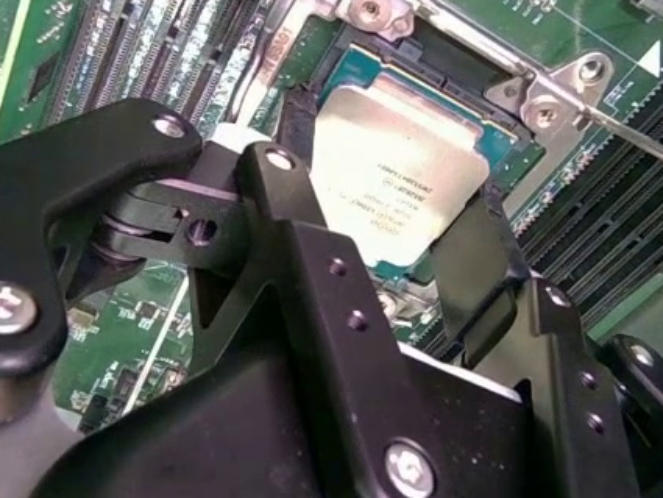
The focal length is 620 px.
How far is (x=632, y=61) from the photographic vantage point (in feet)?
0.439

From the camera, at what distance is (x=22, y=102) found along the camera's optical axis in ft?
0.402

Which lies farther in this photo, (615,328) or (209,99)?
(615,328)

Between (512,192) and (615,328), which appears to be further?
(615,328)

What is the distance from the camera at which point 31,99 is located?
128 millimetres

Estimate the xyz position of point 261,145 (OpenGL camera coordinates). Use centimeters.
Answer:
(-1.3, 1.8, -11.0)

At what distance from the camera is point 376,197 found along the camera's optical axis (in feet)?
0.493

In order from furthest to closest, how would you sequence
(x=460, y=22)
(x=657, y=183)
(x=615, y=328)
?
(x=615, y=328), (x=657, y=183), (x=460, y=22)

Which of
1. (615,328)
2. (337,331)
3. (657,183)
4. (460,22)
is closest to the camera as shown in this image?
(337,331)

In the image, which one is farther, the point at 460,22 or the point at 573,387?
the point at 460,22

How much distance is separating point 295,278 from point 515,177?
0.300ft

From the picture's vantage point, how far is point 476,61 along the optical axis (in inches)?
5.27

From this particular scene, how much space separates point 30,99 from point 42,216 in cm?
6.4

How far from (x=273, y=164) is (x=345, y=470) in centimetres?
5.8

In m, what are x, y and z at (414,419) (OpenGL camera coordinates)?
(0.009, -0.018, -0.068)

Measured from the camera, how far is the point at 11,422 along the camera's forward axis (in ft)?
0.206

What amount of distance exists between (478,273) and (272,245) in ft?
0.195

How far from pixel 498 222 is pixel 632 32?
0.050 meters

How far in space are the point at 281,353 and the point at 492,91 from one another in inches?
3.47

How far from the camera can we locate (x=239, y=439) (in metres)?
0.065

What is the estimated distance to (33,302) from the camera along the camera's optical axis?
0.213ft

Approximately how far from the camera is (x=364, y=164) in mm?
144

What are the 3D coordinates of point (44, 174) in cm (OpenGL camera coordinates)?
(-3.8, 1.0, -8.1)
